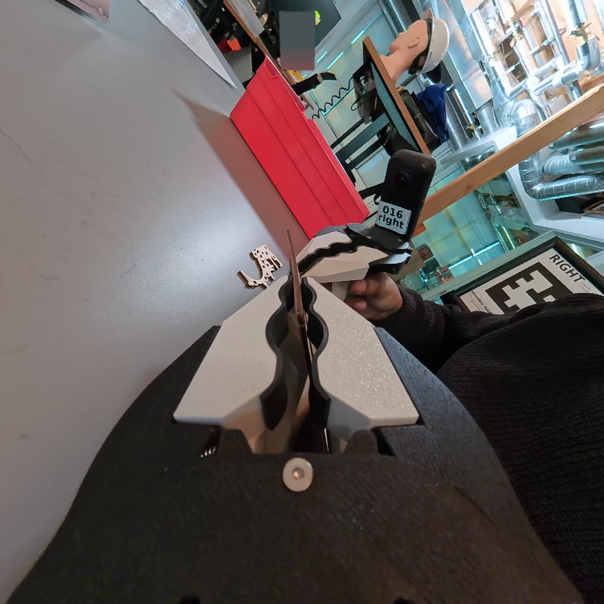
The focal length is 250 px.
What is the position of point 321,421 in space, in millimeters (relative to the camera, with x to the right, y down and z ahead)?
(6, 37, 78)

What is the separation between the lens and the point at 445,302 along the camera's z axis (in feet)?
2.830

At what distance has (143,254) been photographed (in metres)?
0.161

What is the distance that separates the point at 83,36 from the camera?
0.718ft

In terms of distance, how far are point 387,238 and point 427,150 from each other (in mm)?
1584

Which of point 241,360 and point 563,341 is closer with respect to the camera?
point 241,360

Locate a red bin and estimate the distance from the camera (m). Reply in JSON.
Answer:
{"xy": [294, 157], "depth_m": 0.415}

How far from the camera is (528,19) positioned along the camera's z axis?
2.912m

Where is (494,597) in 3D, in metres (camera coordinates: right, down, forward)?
(0.028, 0.043, 0.037)

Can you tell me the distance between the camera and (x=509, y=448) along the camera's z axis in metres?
0.229

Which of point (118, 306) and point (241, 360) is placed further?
point (118, 306)

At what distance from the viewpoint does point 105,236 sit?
145 millimetres

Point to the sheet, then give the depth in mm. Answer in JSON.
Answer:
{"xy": [293, 261], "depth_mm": 151}

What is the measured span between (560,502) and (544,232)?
4589 millimetres

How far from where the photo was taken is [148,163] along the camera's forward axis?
0.207m

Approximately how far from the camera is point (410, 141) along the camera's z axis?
1535 mm

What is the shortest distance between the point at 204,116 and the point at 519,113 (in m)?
4.311

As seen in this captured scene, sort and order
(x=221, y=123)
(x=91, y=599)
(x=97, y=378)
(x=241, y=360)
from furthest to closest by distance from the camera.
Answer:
(x=221, y=123)
(x=97, y=378)
(x=241, y=360)
(x=91, y=599)

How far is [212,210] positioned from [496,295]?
33.25 inches
